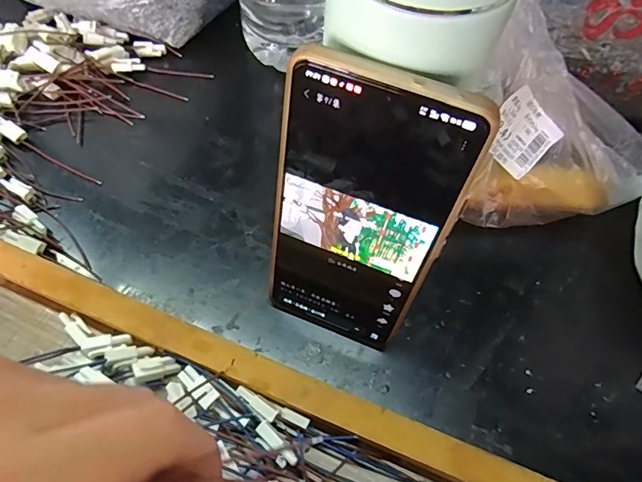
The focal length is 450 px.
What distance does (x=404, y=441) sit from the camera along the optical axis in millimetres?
233

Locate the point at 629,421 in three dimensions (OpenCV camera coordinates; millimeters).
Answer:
(181, 106, 265)

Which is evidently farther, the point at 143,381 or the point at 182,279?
the point at 182,279

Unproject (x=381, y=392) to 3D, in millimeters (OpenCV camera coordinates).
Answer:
(35, 89, 265)

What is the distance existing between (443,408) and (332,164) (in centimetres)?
17.8

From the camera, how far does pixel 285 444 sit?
8.84 inches

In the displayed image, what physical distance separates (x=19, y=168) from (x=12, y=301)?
0.373 feet

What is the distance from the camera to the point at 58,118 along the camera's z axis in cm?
35.9

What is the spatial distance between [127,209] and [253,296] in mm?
114

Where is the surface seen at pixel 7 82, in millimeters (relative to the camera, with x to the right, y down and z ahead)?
(-247, -125, 356)

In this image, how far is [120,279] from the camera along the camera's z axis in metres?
0.293

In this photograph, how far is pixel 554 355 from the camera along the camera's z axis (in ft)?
0.928

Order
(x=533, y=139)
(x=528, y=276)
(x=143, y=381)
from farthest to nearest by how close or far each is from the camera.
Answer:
(x=528, y=276), (x=533, y=139), (x=143, y=381)

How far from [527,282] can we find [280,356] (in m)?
0.173

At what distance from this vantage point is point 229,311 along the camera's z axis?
285 millimetres

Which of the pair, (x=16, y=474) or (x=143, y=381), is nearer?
(x=16, y=474)

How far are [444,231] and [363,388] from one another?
11.9cm

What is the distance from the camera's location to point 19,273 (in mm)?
268

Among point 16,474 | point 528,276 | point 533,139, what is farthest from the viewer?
point 528,276

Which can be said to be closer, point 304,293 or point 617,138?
point 304,293

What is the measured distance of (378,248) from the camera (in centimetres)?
21.5

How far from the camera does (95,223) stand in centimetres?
31.3

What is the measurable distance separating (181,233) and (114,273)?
50 millimetres
